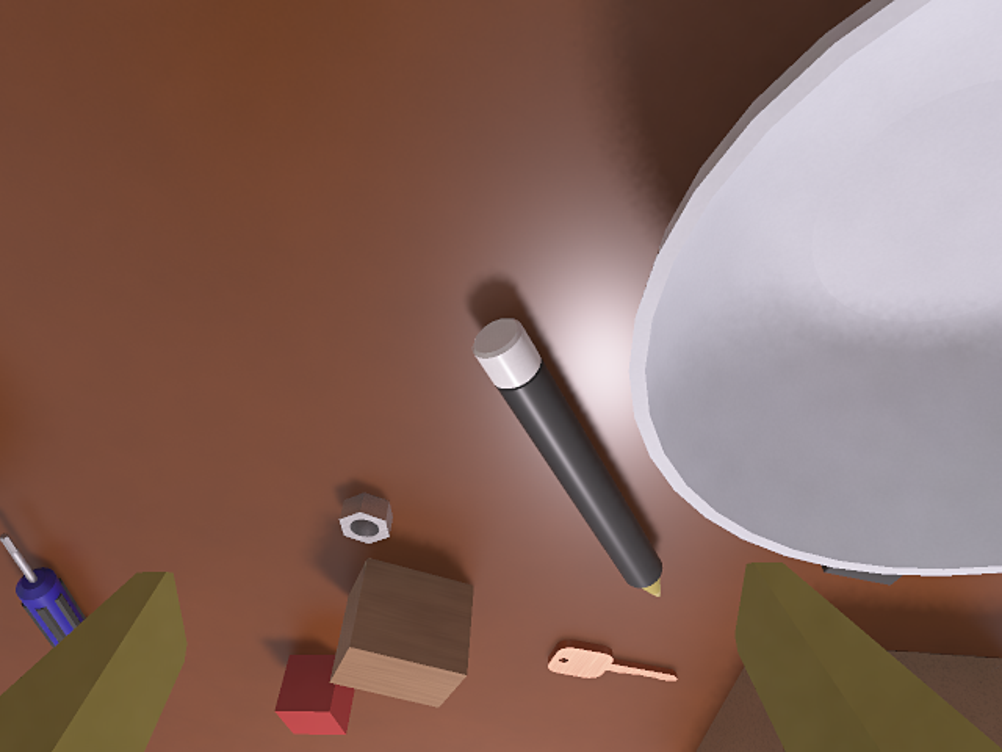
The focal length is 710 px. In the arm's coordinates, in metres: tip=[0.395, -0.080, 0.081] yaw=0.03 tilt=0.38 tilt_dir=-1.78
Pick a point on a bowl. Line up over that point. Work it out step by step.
Bowl: pixel (905, 298)
Where the gripper would land: (497, 189)
Offset right in the image: about 0.097 m
Offset up in the image: about -0.023 m
Image right, in the arm's axes = (cos(yaw), sin(yaw)) = (cos(0.03), sin(0.03)) = (1.000, 0.030)
Image up, in the arm's axes = (-sin(yaw), cos(yaw)) = (-0.030, 1.000)
Move = offset right * image right + offset up * image up = 0.097 * (1.000, 0.030) + (-0.023) * (-0.030, 1.000) = (0.098, -0.020) m
Goal = tip + move = (0.395, -0.080) + (0.098, -0.020) = (0.493, -0.100) m
Length of the move = sqrt(0.098^2 + (-0.020)^2) = 0.100 m
Lined up before moving (within 0.02 m)? 0.100 >= 0.02, so no
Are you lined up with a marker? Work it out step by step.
Marker: pixel (567, 448)
Where the gripper would land: (497, 189)
Offset right in the image: about 0.022 m
Offset up in the image: about -0.072 m
Image right, in the arm's axes = (cos(yaw), sin(yaw)) = (cos(0.03), sin(0.03)) = (1.000, 0.030)
Image up, in the arm's axes = (-sin(yaw), cos(yaw)) = (-0.030, 1.000)
Move = offset right * image right + offset up * image up = 0.022 * (1.000, 0.030) + (-0.072) * (-0.030, 1.000) = (0.024, -0.071) m
Goal = tip + move = (0.395, -0.080) + (0.024, -0.071) = (0.419, -0.151) m
Length of the move = sqrt(0.024^2 + (-0.071)^2) = 0.075 m
Lined up (within 0.02 m)? 0.075 >= 0.02, so no
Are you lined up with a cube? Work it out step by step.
Cube: pixel (313, 697)
Where the gripper would land: (497, 189)
Offset right in the image: about -0.075 m
Offset up in the image: about -0.242 m
Image right, in the arm's axes = (cos(yaw), sin(yaw)) = (cos(0.03), sin(0.03)) = (1.000, 0.030)
Image up, in the arm's axes = (-sin(yaw), cos(yaw)) = (-0.030, 1.000)
Move = offset right * image right + offset up * image up = -0.075 * (1.000, 0.030) + (-0.242) * (-0.030, 1.000) = (-0.068, -0.244) m
Goal = tip + move = (0.395, -0.080) + (-0.068, -0.244) = (0.327, -0.324) m
Length of the move = sqrt((-0.068)^2 + (-0.244)^2) = 0.253 m
Lined up (within 0.02 m)? 0.253 >= 0.02, so no
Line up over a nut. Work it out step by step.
Nut: pixel (367, 511)
Where the gripper would land: (497, 189)
Offset right in the image: about -0.041 m
Offset up in the image: about -0.117 m
Image right, in the arm's axes = (cos(yaw), sin(yaw)) = (cos(0.03), sin(0.03)) = (1.000, 0.030)
Image up, in the arm's axes = (-sin(yaw), cos(yaw)) = (-0.030, 1.000)
Move = offset right * image right + offset up * image up = -0.041 * (1.000, 0.030) + (-0.117) * (-0.030, 1.000) = (-0.037, -0.118) m
Goal = tip + move = (0.395, -0.080) + (-0.037, -0.118) = (0.358, -0.198) m
Length of the move = sqrt((-0.037)^2 + (-0.118)^2) = 0.124 m
Lined up before moving (within 0.02 m)? 0.124 >= 0.02, so no
